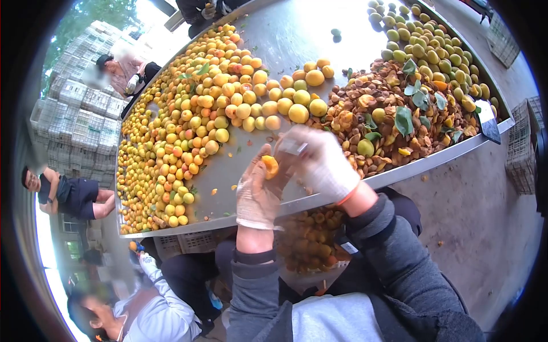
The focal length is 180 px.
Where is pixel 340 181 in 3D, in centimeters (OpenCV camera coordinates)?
(7.6, 1.1, 22.1)

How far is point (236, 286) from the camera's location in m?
0.256

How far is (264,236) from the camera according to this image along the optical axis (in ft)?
0.898

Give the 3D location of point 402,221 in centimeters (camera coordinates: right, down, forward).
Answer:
(19.8, 8.0, 23.0)

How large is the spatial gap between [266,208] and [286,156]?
0.092m

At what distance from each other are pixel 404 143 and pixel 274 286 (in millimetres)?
386

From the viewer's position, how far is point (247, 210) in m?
0.257

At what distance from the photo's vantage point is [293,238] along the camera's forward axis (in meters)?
0.632

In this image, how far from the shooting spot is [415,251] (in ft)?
0.624

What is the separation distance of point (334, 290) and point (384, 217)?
30.0 centimetres

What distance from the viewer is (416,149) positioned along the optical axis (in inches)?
11.18

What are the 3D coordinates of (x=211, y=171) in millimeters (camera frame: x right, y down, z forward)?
(-234, -4, 554)

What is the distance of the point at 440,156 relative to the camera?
11.71 inches

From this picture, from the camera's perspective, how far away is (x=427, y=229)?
60.8 centimetres

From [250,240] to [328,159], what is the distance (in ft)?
0.571

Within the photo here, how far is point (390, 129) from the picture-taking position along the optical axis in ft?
1.041

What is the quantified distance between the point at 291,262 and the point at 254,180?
0.488m
